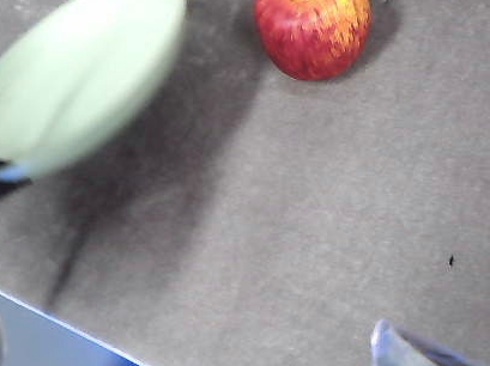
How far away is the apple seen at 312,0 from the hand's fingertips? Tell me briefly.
Distance from the claw tips to the apple seen at 312,0 is estimated at 26.1cm.

